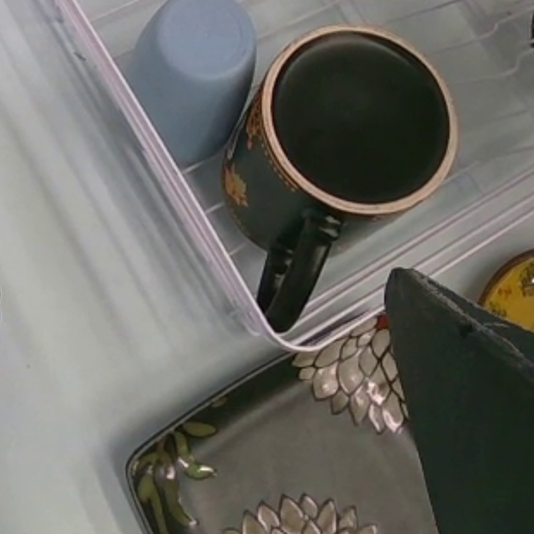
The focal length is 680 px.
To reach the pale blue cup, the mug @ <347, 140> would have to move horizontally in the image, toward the left.
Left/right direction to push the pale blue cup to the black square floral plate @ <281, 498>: right.
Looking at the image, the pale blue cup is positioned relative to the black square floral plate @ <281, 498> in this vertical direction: up.
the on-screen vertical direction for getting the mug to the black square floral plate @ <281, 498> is down
